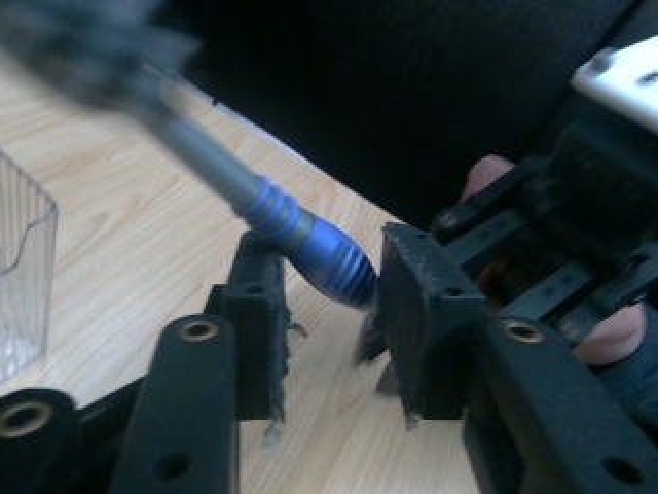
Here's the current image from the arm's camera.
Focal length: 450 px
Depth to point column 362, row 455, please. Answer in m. 0.274m.
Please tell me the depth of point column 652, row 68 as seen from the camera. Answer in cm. 15.7cm.
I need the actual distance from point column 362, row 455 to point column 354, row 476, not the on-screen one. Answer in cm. 1.4cm.
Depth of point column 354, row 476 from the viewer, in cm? 26.2cm.
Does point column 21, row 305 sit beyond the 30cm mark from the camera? No.
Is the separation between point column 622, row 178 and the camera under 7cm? No.
